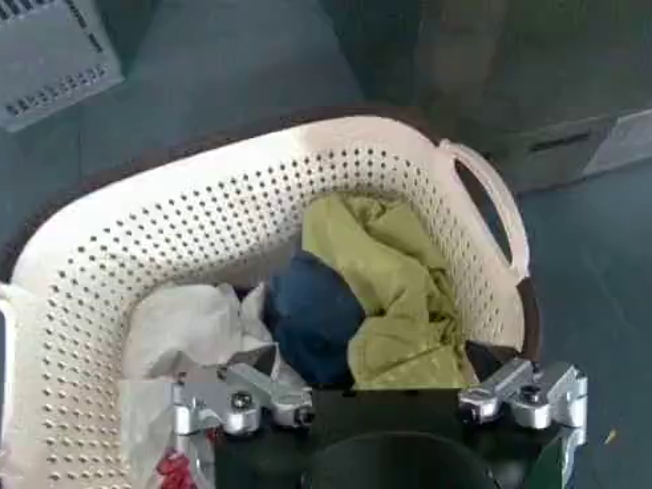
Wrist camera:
Give a pixel on a laundry basket, and its distance along the optical axis in cm. It may not be in the frame, in which case answer 'missing'.
Answer:
x=89, y=251, 40.7cm
depth of the spot at pixel x=405, y=223
Reply in plain English.
Answer:
Depth: 41.9cm.
